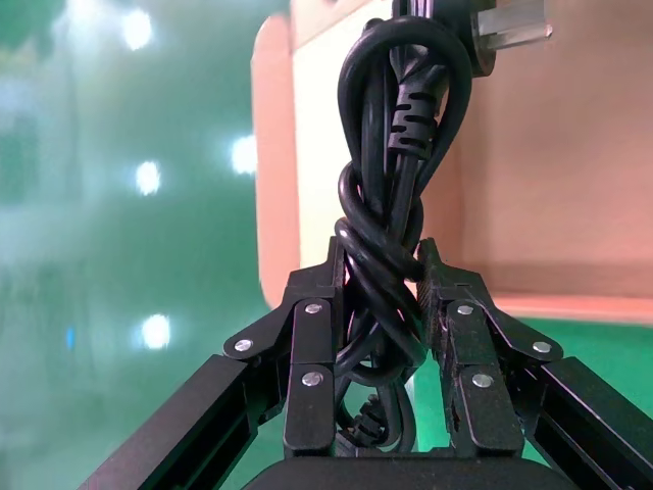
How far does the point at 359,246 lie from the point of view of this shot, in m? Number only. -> 0.140
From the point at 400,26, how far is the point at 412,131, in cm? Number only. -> 2.9
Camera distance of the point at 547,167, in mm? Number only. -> 293
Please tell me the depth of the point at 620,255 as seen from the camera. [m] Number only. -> 0.273
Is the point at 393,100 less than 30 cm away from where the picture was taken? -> Yes
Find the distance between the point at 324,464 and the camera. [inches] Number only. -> 2.8
